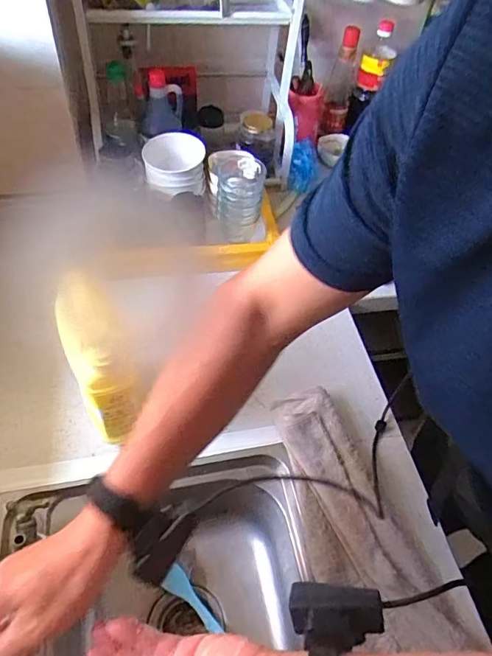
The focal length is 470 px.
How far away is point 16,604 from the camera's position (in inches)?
14.36

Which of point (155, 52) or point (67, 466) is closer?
point (67, 466)

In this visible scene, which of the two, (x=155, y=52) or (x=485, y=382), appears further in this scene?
(x=155, y=52)

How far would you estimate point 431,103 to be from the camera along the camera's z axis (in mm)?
239

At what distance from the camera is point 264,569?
728 millimetres

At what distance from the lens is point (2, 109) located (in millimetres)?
790

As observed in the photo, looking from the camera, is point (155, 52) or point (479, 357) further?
point (155, 52)

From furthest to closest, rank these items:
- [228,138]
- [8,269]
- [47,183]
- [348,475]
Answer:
[228,138], [47,183], [8,269], [348,475]

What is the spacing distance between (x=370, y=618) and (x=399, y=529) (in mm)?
282

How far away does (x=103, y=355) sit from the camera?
0.507 metres

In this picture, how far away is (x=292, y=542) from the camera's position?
2.105ft

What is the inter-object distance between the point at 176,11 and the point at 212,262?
0.427m

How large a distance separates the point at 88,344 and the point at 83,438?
9.37 inches

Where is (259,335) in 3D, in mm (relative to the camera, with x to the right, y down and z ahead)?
(12, 7, 426)

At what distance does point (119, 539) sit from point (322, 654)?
0.178m

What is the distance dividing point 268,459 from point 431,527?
0.760ft

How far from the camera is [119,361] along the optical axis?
0.519 metres

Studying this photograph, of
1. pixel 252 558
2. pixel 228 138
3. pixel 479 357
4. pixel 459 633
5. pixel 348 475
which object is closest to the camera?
pixel 479 357

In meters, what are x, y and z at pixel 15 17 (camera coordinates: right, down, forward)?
(-0.524, -0.705, 1.073)

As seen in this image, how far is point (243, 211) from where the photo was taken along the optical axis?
0.819m

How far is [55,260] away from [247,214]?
1.149 feet

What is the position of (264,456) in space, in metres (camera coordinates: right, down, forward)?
(0.027, 0.185, 0.682)

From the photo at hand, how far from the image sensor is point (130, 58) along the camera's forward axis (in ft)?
2.990
